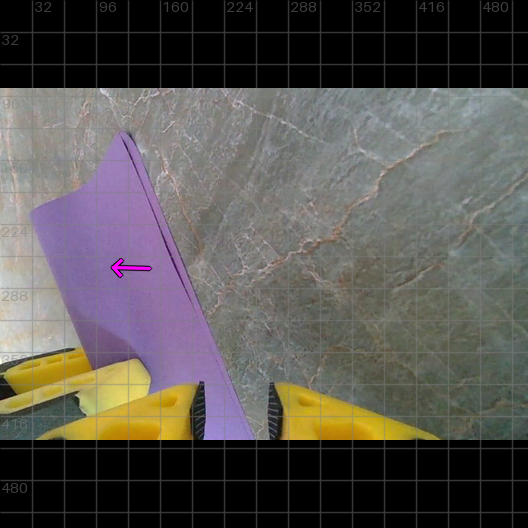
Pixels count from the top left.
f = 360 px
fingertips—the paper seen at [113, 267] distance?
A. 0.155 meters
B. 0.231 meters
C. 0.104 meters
C
